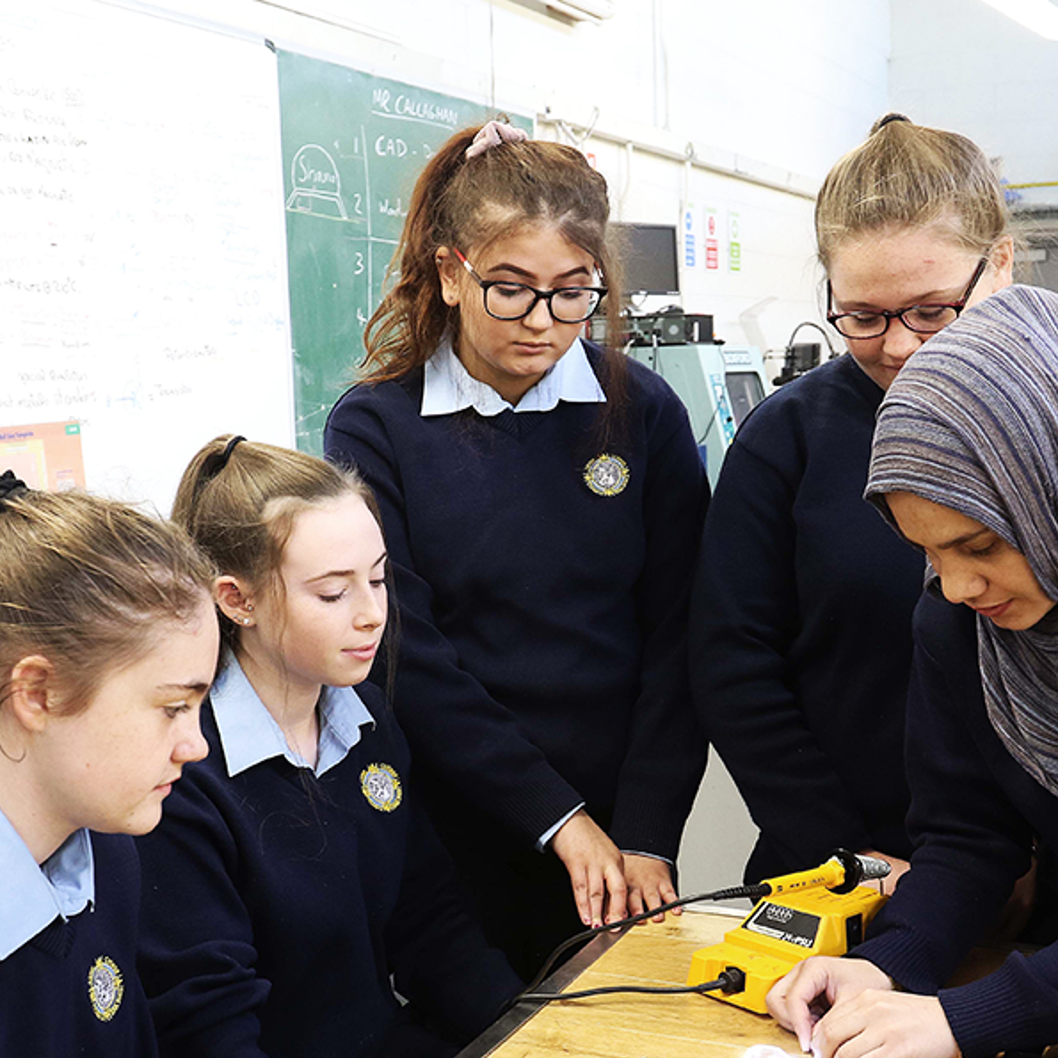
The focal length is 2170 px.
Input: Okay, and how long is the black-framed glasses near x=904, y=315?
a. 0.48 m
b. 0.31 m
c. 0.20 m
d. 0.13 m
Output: d
